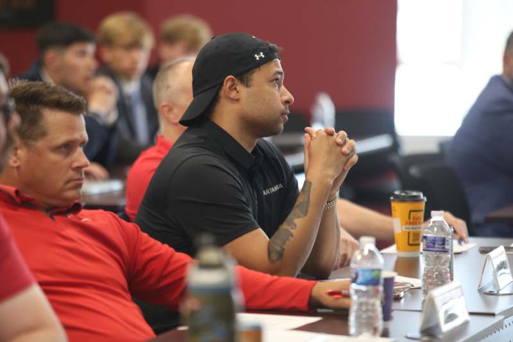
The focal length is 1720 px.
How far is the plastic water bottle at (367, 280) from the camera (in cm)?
358.2
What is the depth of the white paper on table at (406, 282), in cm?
474.2
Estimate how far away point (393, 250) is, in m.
5.89
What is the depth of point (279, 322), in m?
3.83
